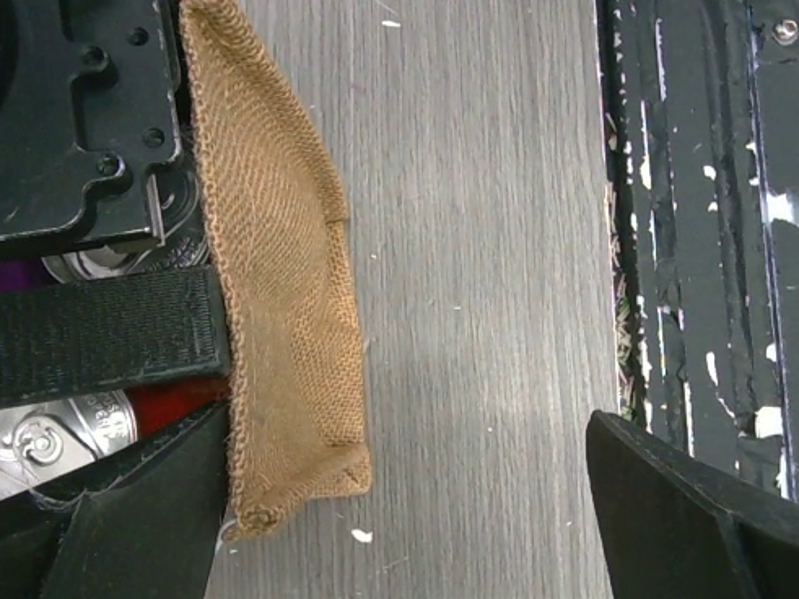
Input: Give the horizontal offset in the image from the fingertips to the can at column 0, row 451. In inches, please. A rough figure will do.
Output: 4 inches to the left
